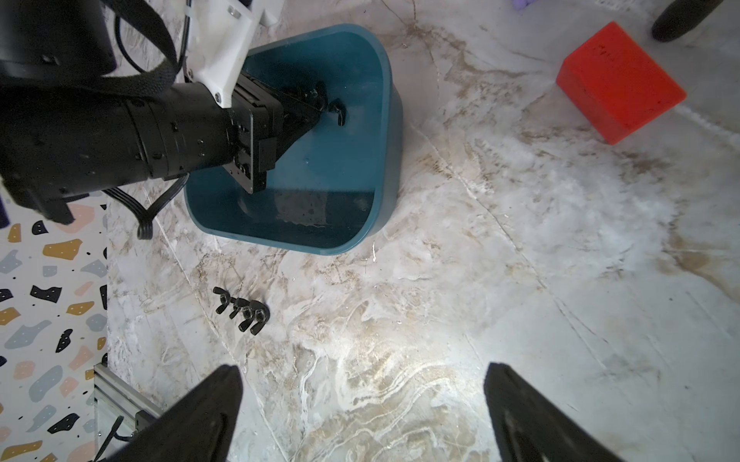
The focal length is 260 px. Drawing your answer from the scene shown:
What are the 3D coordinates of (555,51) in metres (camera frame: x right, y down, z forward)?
(0.136, -0.118, 0.184)

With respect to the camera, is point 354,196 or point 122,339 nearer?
point 354,196

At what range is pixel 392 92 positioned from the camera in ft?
0.578

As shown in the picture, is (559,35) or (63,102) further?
(559,35)

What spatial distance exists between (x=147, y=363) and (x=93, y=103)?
0.513m

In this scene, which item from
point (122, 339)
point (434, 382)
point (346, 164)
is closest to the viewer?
point (434, 382)

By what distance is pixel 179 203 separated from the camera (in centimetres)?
40.8

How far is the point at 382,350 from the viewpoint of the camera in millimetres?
252

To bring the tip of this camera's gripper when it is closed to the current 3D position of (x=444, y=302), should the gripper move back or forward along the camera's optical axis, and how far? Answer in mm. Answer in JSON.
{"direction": "forward", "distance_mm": 129}

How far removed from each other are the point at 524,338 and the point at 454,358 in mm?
56

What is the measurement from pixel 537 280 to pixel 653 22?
16.6 cm

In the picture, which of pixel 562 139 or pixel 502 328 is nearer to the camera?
pixel 562 139

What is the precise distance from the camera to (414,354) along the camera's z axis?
0.237 metres

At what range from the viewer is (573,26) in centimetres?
17.9

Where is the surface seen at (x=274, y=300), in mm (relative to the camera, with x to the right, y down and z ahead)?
(-109, 81, 317)

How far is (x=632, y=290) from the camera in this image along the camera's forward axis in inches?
6.64

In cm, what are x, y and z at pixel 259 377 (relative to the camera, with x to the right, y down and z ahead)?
(-13.4, 17.8, 33.3)

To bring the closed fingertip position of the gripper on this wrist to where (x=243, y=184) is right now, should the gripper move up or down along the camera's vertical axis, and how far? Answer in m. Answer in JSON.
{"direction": "up", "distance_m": 0.084}

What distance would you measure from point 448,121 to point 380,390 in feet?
0.793

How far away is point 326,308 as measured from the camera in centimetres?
28.2

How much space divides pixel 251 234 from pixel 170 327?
1.035 feet

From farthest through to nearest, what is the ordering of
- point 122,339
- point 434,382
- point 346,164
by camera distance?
1. point 122,339
2. point 346,164
3. point 434,382

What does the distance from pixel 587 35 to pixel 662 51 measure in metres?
0.041

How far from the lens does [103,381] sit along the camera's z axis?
0.558 m

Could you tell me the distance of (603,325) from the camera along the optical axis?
17.6 centimetres

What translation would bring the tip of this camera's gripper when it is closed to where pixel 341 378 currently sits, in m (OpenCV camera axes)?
(-0.025, 0.097, 0.180)

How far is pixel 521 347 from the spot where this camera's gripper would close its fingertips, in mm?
161
